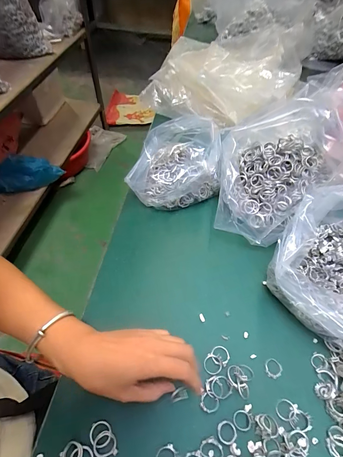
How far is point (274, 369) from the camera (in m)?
0.311
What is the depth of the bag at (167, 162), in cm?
42.7
